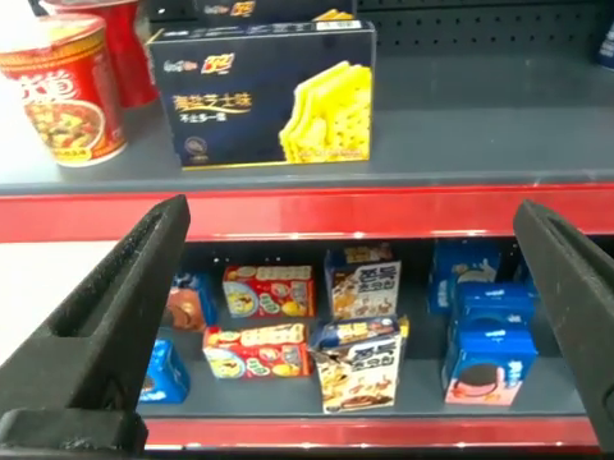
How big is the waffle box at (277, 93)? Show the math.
Real span ≈ 15.8 cm
Endpoints: (162, 100), (371, 89)
Apparent span = √((371 - 162)² + (100 - 89)²) = 209 px
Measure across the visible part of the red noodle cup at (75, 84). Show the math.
Real span ≈ 10.1 cm
Endpoints: (49, 43), (119, 151)
Apparent span = √((119 - 49)² + (151 - 43)²) = 129 px
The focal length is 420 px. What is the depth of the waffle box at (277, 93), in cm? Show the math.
Distance from the camera = focal length · real span / apparent span = 420 · 15.8 / 209 = 31.8 cm
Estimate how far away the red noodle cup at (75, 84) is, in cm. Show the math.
Distance from the camera = focal length · real span / apparent span = 420 · 10.1 / 129 = 32.9 cm
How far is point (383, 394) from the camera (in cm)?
58.6
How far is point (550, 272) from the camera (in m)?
0.102
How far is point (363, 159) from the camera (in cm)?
35.1
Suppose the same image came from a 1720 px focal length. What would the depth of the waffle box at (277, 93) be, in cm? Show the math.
Distance from the camera = focal length · real span / apparent span = 1720 · 15.8 / 209 = 130.0 cm
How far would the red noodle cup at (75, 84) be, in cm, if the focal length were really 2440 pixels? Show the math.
Distance from the camera = focal length · real span / apparent span = 2440 · 10.1 / 129 = 191.0 cm
